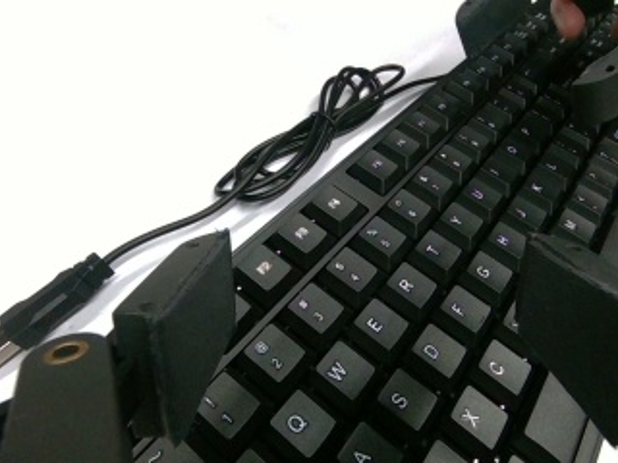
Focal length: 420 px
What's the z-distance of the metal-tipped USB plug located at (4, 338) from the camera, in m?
0.137 meters from the camera.
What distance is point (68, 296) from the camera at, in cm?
Close to 14.4 centimeters.
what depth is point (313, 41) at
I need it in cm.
I'd estimate 27.0 centimeters.
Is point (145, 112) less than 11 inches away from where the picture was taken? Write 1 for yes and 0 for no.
1
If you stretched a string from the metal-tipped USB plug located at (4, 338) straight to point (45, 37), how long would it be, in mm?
Somewhere around 191 millimeters.
